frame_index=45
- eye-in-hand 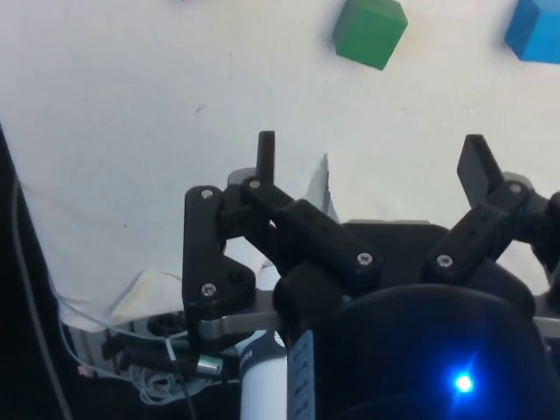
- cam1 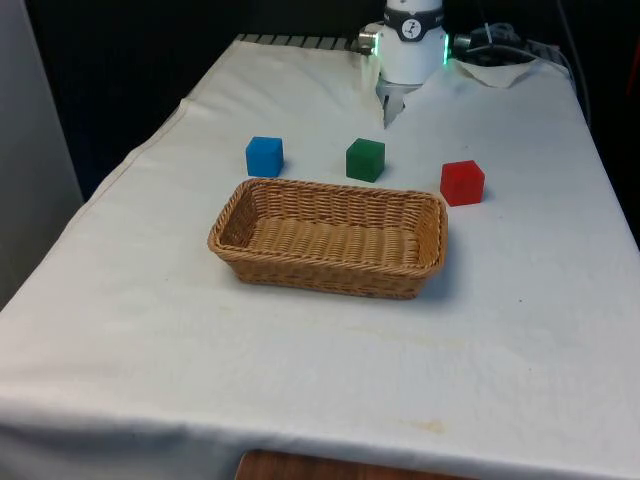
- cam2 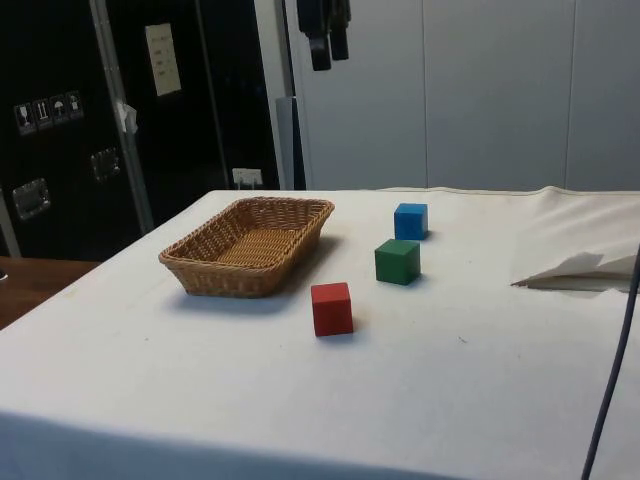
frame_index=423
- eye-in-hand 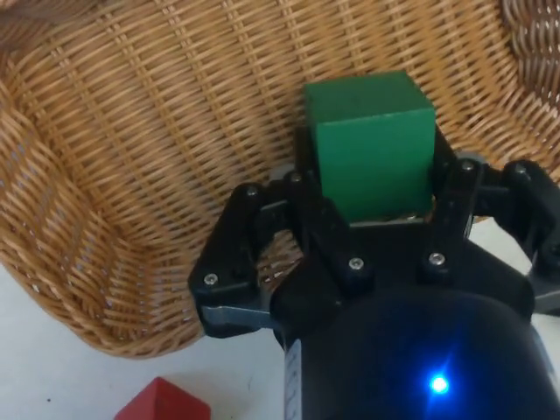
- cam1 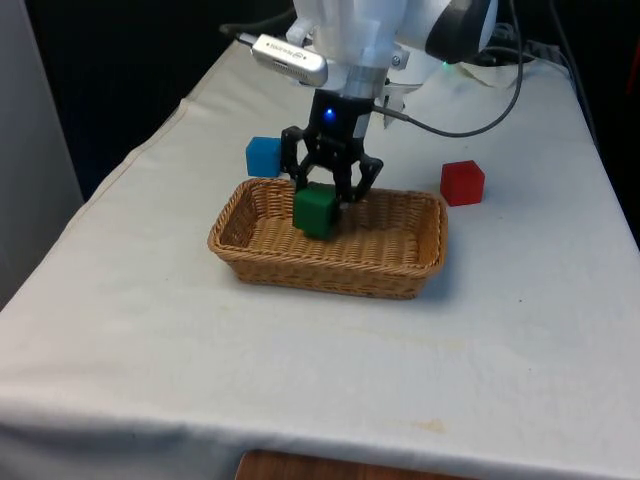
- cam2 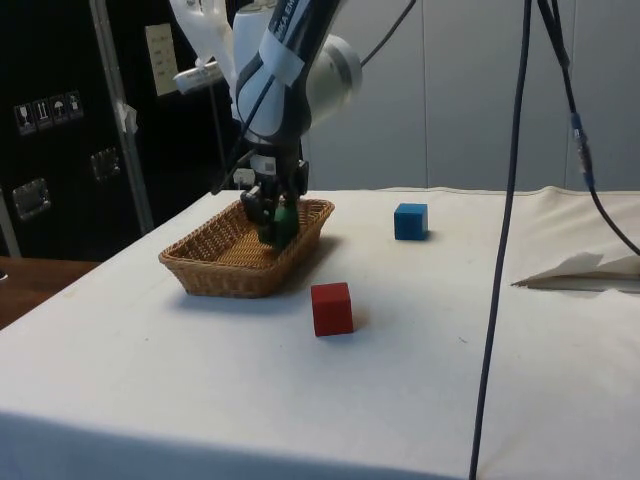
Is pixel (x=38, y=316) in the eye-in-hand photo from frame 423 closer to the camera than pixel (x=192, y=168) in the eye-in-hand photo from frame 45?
Yes
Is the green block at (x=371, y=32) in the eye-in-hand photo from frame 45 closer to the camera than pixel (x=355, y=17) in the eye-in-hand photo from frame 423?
No
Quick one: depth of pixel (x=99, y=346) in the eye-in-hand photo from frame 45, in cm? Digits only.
90.5
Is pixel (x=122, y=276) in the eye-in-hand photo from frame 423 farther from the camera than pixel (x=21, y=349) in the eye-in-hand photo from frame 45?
No
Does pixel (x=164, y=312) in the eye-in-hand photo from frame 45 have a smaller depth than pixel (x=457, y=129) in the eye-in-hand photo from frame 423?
No
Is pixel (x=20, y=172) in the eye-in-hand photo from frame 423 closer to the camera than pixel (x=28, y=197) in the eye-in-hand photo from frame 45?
Yes
